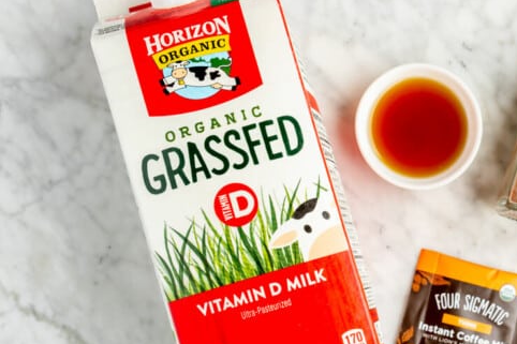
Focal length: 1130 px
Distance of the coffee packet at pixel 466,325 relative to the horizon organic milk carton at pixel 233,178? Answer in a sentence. I'd say 0.17m.
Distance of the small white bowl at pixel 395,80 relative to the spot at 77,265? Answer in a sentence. I'd say 0.21m.
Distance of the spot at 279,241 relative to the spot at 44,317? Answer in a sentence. I'd say 0.17m.
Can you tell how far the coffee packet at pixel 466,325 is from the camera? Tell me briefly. 0.66m or so.
